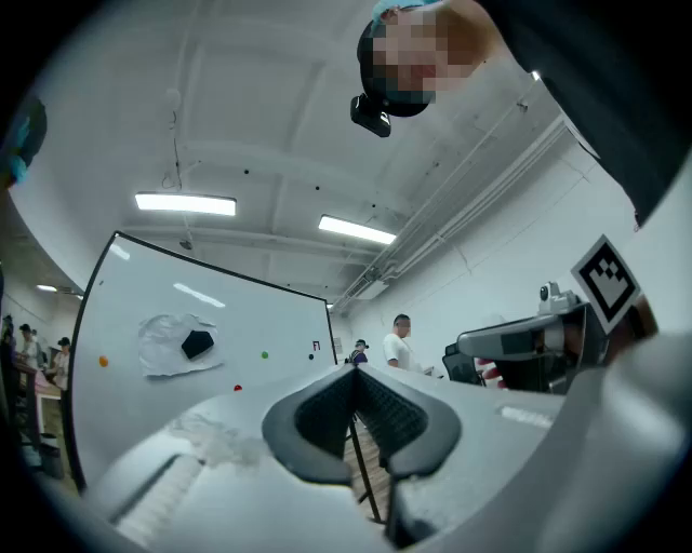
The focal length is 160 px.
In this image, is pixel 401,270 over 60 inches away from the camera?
Yes.

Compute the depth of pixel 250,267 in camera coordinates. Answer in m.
3.225 metres.

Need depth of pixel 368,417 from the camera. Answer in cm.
8.6 centimetres.

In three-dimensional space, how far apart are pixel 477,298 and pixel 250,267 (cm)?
444.5 centimetres.

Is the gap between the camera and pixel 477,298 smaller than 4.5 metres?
Yes.

